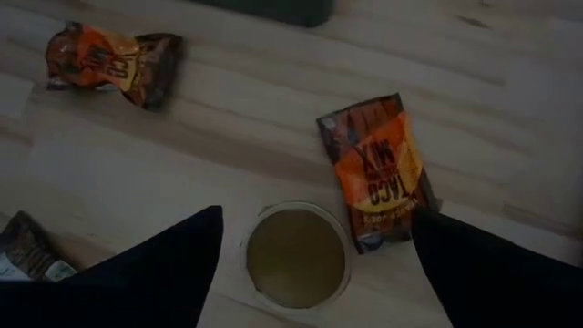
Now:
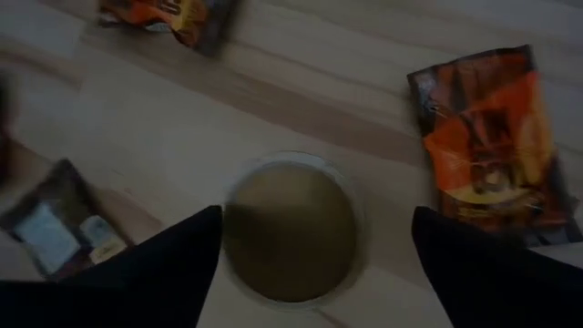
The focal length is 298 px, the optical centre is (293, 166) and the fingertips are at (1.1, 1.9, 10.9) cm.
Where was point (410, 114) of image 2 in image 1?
[321, 148]
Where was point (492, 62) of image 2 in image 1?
[374, 107]
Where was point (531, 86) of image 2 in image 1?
[403, 122]
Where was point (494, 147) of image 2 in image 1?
[381, 169]
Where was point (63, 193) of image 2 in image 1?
[23, 244]
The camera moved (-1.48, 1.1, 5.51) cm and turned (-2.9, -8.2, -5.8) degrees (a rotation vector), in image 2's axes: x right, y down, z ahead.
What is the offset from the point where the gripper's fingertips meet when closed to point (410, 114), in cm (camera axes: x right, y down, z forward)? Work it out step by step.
Match in image 1: (321, 148)
Lens distortion: small
With the camera's turn undone = (321, 148) rotated by (2.9, 8.2, 5.8) degrees = (368, 137)
Parallax in x = 368 - 410 = -42 px
Pixels from centre = 368 - 293 = 75 px
Depth = (focal length * move right - pixels from centre * move ahead) / parallax = (298 * (-1.48) - 75 * 5.51) / (-42) = (-441.04 - 413.25) / (-42) = -854.29 / (-42) = 20.3 cm
Right of the camera = (x - centre x) * depth / focal length = (410 - 293) * 20.3 / 298 = 8.0 cm
Down from the camera = (y - centre y) * depth / focal length = (114 - 166) * 20.3 / 298 = -3.5 cm
Offset = (right, down, depth) - fingertips = (8.0, -3.5, 20.3) - (1.1, 1.9, 10.9) = (6.9, -5.4, 9.4) cm
Between the fingers? no
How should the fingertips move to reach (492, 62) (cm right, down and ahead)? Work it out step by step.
Match in image 1: (374, 107)
Lens distortion: small
With the camera's turn undone = (374, 107) rotated by (2.9, 8.2, 5.8) degrees = (430, 99)
Parallax in x = 430 - 492 = -62 px
Pixels from centre = 430 - 293 = 137 px
Depth = (focal length * move right - pixels from centre * move ahead) / parallax = (298 * (-1.48) - 137 * 5.51) / (-62) = (-441.04 - 754.87) / (-62) = -1195.91 / (-62) = 19.3 cm
Right of the camera: about 13.0 cm
Down from the camera: about -6.9 cm
Offset = (right, down, depth) - fingertips = (13.0, -6.9, 19.3) - (1.1, 1.9, 10.9) = (11.9, -8.8, 8.4) cm
Between the fingers? no
